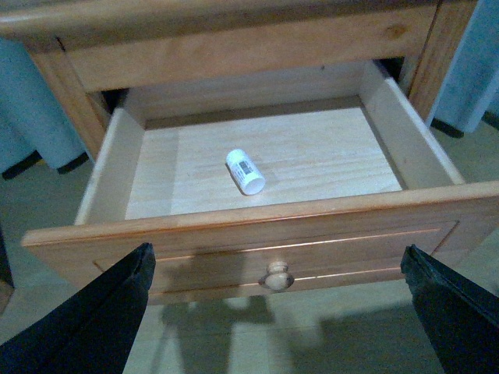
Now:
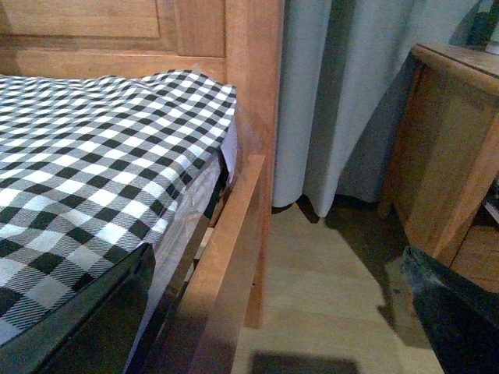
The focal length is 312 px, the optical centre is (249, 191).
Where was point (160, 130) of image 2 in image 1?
out of view
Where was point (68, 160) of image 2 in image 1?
out of view
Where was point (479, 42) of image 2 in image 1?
out of view
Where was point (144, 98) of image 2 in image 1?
out of view
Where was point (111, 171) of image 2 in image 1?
out of view
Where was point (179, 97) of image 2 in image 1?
out of view
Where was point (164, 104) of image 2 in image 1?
out of view
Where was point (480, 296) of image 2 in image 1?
on the gripper
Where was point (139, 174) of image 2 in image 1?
out of view
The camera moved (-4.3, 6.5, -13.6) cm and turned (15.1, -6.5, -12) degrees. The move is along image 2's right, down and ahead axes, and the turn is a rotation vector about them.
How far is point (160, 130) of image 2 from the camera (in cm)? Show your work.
Match in image 1: out of view, so can't triangulate
Depth ~ 26.0 cm
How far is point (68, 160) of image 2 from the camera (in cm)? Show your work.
Match in image 1: out of view, so can't triangulate
Depth ~ 20.7 cm
